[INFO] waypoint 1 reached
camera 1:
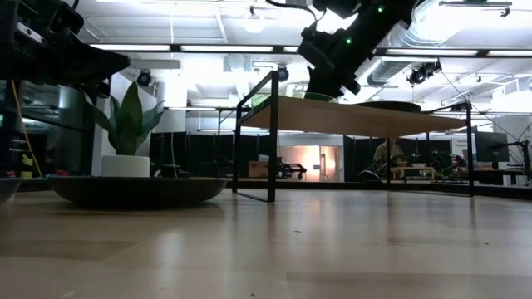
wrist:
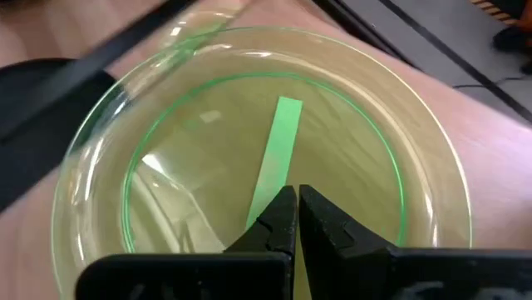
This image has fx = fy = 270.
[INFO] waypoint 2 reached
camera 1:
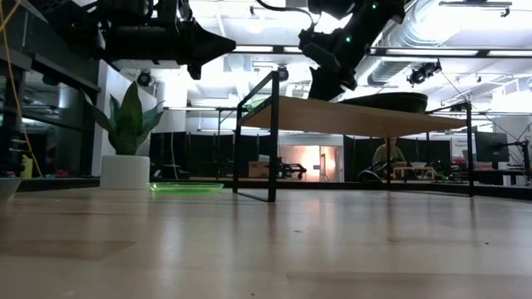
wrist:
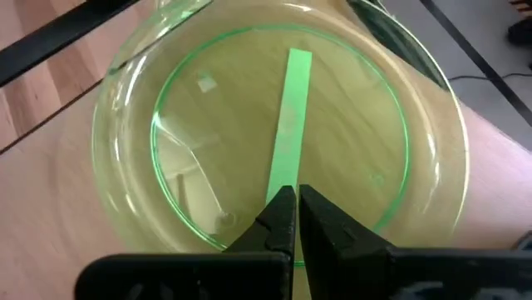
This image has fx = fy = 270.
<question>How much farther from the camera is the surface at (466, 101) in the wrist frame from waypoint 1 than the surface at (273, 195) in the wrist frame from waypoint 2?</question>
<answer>2.4 cm</answer>
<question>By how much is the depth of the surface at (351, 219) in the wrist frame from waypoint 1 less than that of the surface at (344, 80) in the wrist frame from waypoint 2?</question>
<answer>5.8 cm</answer>
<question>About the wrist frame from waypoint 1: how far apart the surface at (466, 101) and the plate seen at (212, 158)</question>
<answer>about 13.1 cm</answer>
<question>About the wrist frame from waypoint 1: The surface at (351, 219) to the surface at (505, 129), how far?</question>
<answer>about 11.8 cm</answer>
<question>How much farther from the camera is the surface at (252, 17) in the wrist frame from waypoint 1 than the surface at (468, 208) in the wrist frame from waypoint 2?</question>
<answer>4.3 cm</answer>
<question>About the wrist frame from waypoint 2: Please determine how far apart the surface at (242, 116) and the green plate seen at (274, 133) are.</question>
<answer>about 1.6 cm</answer>
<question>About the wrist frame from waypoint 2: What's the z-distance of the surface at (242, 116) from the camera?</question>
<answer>about 12.3 cm</answer>
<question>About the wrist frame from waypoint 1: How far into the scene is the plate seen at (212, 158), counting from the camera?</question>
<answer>about 12.1 cm</answer>
